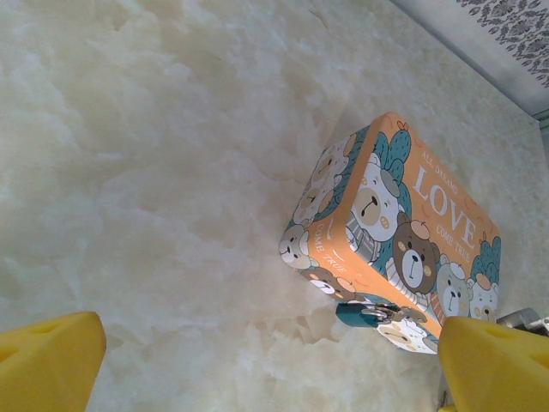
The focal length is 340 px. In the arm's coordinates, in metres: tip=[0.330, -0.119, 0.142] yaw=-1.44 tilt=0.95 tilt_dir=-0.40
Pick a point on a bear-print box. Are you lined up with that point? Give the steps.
Bear-print box: at (403, 223)
Going straight down, the gripper lands at: (142, 326)
Gap right in the image ≈ 0.147 m
Gap up in the image ≈ 0.067 m
Image right, in the arm's axes = (cos(yaw), sin(yaw)) = (cos(-1.44), sin(-1.44)) = (0.130, -0.991)
Image up, in the arm's axes = (-sin(yaw), cos(yaw)) = (0.991, 0.130)
Move = gap right × image right + gap up × image up = 0.147 × (0.130, -0.991) + 0.067 × (0.991, 0.130) = (0.086, -0.137) m
Goal = tip + move = (0.330, -0.119) + (0.086, -0.137) = (0.416, -0.256) m
Length of the move = √(0.086² + (-0.137)²) = 0.162 m
Lined up (within 0.02 m)? 0.162 ≥ 0.02, so no
